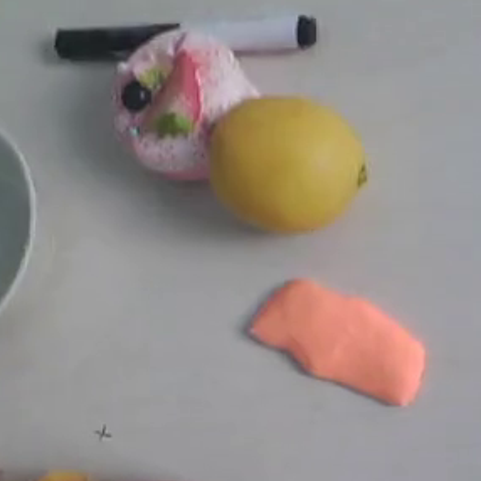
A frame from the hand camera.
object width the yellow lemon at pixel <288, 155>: 6 cm
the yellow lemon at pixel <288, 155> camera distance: 34 cm
